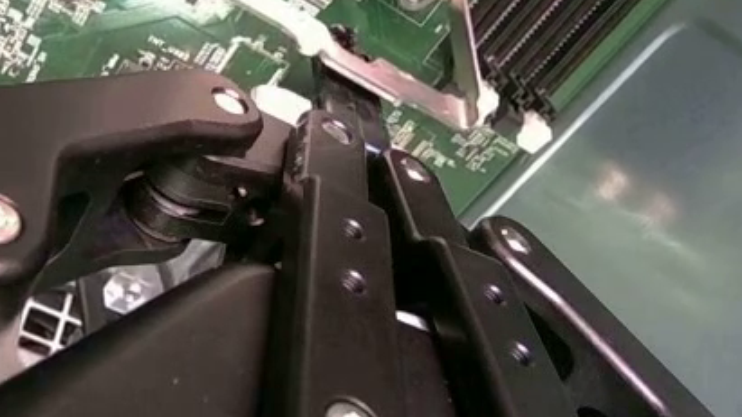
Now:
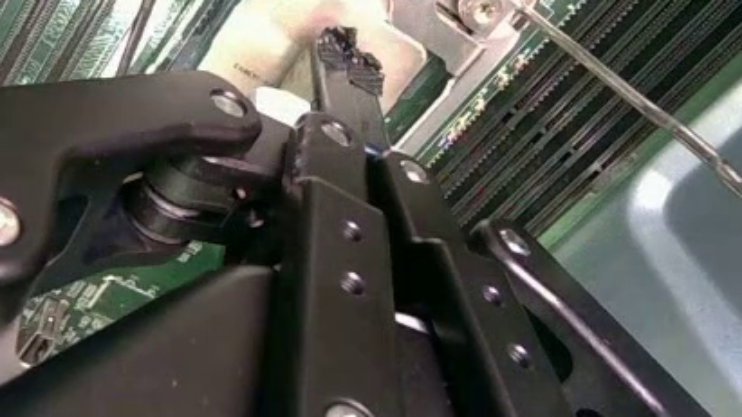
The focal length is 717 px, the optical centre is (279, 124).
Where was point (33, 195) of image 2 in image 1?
on the gripper
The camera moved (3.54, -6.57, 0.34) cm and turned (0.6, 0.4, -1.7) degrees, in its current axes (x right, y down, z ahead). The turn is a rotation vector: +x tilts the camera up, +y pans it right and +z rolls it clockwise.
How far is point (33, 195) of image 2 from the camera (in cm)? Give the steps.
Same point in image 1: it moves with the camera, so can't triangulate
Depth: about 7.5 cm
